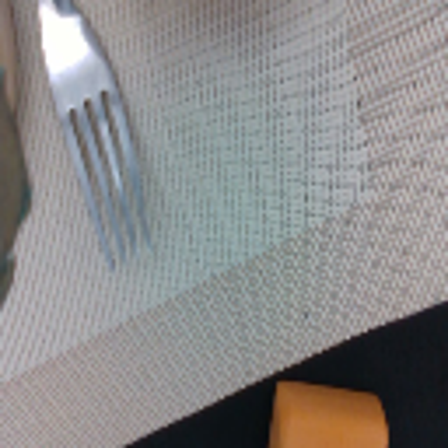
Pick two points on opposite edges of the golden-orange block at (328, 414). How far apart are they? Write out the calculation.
True size ≈ 4.5 cm
Endpoints: (274, 414), (383, 414)
Size in pixels = 383 - 274 = 109 px
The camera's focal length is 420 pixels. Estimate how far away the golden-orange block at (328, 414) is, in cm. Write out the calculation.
Distance from the camera = focal length * true size / size in pixels = 420 * 4.5 / 109 = 17.3 cm
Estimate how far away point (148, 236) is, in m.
0.193
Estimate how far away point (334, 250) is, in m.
0.181
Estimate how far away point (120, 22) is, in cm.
17.8
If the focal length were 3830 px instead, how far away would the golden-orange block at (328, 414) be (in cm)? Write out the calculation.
Distance from the camera = focal length * true size / size in pixels = 3830 * 4.5 / 109 = 158.1 cm
